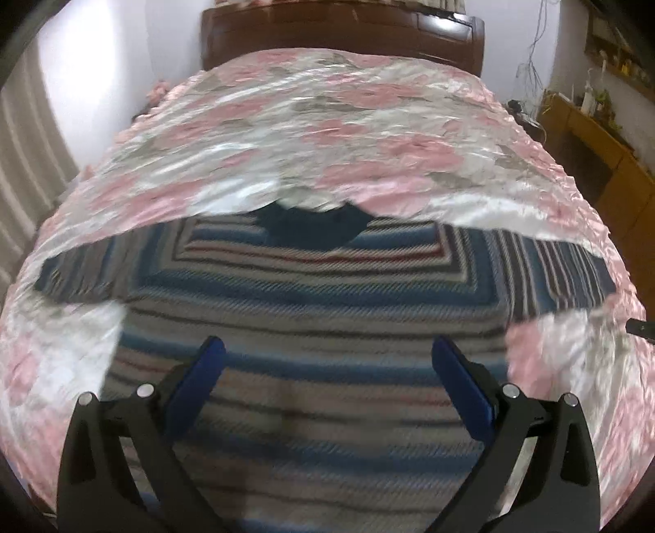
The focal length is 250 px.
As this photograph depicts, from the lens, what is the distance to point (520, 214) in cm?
37.7

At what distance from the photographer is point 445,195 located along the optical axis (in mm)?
416

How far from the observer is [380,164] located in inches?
19.28

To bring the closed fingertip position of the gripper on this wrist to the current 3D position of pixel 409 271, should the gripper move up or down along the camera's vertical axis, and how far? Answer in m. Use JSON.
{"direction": "up", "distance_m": 0.033}

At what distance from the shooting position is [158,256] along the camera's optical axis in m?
0.33

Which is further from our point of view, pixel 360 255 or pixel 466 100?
pixel 466 100

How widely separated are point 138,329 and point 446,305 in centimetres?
40.5

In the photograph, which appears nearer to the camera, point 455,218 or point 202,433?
point 202,433

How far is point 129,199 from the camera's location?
427 millimetres

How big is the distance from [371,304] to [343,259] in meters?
0.08

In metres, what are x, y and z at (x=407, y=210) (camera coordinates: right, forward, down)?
(0.133, 0.408, -0.101)

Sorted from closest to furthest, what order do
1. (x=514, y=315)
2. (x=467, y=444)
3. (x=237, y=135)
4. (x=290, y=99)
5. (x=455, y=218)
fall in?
1. (x=467, y=444)
2. (x=514, y=315)
3. (x=455, y=218)
4. (x=237, y=135)
5. (x=290, y=99)

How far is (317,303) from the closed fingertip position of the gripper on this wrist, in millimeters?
177

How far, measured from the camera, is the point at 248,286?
12.58 inches

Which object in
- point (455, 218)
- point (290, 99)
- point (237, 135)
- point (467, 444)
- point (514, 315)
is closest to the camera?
point (467, 444)

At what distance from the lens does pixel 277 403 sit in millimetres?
226

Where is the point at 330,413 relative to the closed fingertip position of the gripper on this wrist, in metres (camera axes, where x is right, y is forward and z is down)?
(0.002, 0.090, 0.106)

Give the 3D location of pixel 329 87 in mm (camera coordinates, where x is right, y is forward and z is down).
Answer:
(3, 770, -684)

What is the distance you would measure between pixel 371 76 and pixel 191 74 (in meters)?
1.24

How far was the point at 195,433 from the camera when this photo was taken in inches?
7.62

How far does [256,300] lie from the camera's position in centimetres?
30.7

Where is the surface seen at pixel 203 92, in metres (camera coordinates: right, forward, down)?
(-0.531, 0.770, -0.752)

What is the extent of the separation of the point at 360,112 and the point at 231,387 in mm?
750

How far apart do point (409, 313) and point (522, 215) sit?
33.4 cm

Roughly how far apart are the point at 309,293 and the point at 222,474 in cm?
24.0

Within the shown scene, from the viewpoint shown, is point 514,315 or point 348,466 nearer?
point 348,466

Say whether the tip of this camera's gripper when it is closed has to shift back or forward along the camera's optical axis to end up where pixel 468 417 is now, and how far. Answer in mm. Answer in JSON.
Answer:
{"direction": "back", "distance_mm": 58}
